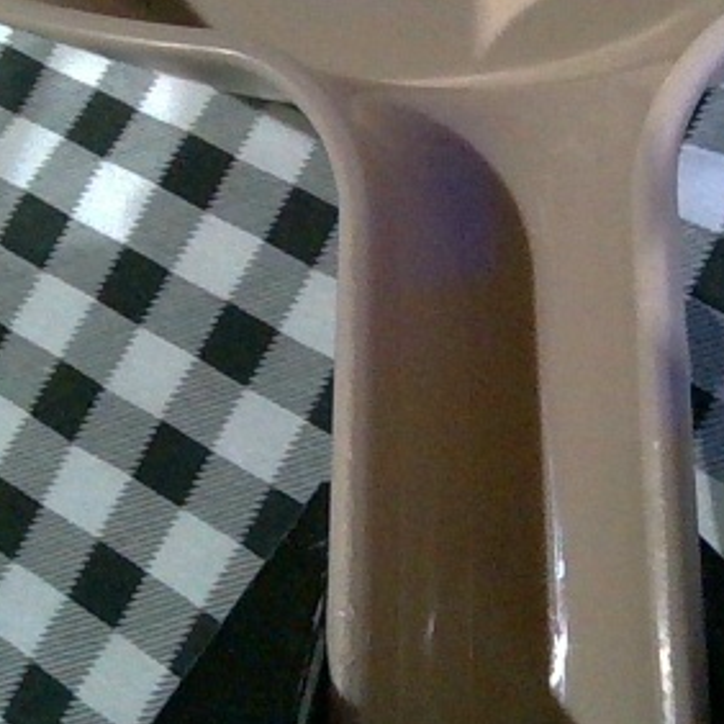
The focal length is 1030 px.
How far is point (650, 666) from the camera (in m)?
0.07
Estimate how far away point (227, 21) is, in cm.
16.5
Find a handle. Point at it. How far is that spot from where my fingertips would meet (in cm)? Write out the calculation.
Where the fingertips would meet: at (481, 515), depth ≈ 10.2 cm
Handle: at (514, 594), depth ≈ 8.8 cm
Forward = object depth − fingertip depth = 8.8 − 10.2 = -1.4 cm
Right of the fingertips ≈ 0.2 cm
Down from the fingertips ≈ 0.4 cm
Total distance = √(forward² + right² + down²) = √((-1.4)² + 0.2² + 0.4²) = 1.5 cm
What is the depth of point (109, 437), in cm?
15.5
